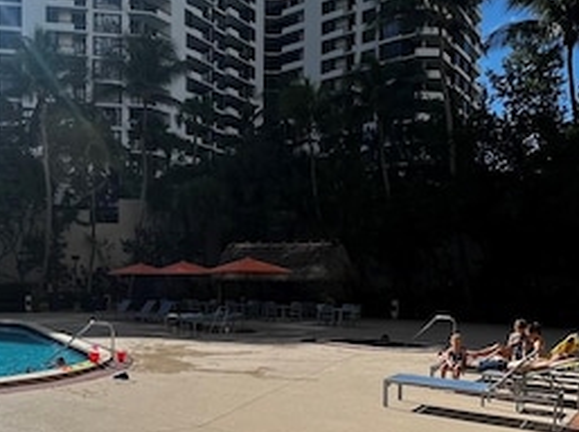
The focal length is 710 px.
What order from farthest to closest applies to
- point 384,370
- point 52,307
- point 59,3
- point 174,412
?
1. point 59,3
2. point 52,307
3. point 384,370
4. point 174,412

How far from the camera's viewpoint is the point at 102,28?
6558cm

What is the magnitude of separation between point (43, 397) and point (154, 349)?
632 centimetres

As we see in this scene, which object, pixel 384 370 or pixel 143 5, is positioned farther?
pixel 143 5

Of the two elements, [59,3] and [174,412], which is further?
[59,3]

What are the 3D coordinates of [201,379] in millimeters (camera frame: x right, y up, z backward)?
(-1399, -2590, -10918)

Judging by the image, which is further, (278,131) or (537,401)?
(278,131)

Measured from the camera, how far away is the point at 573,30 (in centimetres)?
2822

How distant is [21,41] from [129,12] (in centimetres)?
3637

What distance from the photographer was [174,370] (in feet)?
39.0

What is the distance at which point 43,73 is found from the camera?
31350mm

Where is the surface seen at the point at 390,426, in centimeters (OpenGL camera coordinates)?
(108, -231, -780)

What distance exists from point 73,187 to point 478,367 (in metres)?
26.5

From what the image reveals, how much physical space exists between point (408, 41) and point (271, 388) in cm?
5710

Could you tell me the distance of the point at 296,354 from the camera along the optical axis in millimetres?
14649

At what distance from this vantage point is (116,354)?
1260 cm

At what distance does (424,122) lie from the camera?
113 feet

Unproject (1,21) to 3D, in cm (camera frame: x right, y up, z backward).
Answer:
(-2601, 1751, -6249)

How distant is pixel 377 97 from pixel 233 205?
8236mm

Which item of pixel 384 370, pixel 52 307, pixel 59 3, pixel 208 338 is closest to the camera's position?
pixel 384 370

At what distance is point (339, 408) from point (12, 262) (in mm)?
27197

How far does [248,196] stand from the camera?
3272 cm

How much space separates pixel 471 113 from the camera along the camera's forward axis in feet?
97.3
